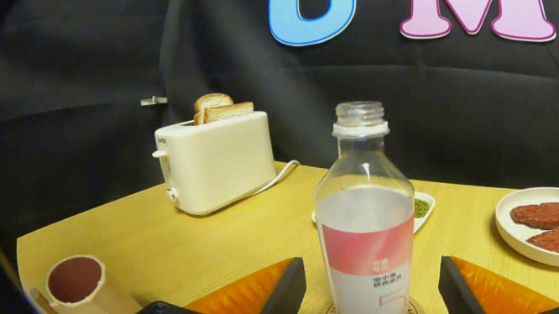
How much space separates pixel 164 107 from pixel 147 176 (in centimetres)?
31.7

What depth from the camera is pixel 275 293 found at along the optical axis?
0.108 meters

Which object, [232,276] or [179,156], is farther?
[179,156]

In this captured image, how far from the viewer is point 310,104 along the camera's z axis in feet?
2.241

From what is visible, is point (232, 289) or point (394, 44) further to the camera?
point (394, 44)

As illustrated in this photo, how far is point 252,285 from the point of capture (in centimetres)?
11.7

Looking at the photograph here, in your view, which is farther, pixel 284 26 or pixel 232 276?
pixel 284 26

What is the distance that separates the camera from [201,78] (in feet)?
3.205

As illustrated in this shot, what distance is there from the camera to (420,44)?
1.492ft

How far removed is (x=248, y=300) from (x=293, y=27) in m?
0.715

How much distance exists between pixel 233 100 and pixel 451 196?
718 millimetres

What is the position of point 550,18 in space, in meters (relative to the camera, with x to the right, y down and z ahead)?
(0.463, -0.310, 0.255)

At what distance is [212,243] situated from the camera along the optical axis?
0.386 metres

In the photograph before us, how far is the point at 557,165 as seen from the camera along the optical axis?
325 millimetres

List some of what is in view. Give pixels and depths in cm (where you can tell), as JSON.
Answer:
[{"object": "cup", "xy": [84, 295]}, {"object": "desk", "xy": [227, 250], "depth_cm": 35.9}, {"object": "bottle", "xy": [363, 220], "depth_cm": 11.9}]

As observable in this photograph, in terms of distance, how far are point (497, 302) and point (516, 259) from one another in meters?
0.208

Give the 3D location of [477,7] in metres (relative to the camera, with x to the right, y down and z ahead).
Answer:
(0.345, -0.342, 0.351)

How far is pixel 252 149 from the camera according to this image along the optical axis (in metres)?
0.537
